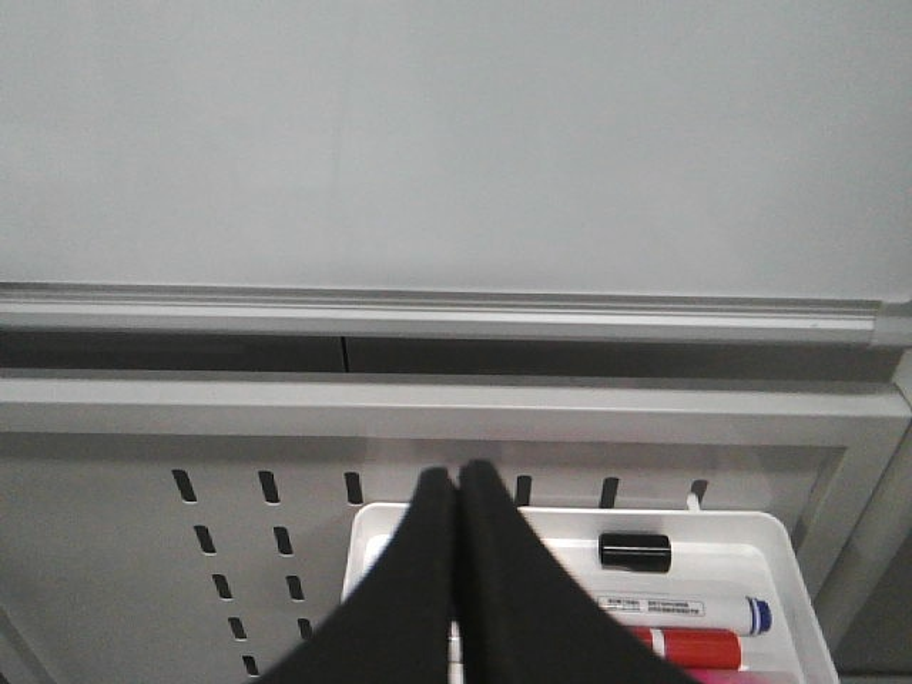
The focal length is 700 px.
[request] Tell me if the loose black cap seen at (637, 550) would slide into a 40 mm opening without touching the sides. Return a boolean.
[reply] true
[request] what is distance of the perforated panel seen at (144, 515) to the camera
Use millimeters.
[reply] About 348 mm.
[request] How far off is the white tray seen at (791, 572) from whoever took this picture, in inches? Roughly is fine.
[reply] I'd estimate 12 in.
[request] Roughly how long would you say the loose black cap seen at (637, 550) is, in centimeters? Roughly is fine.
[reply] Somewhere around 3 cm.
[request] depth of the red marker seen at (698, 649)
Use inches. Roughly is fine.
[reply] The red marker seen at (698, 649) sits about 11 in away.
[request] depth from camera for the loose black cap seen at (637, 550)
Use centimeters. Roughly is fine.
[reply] The loose black cap seen at (637, 550) sits about 32 cm away.
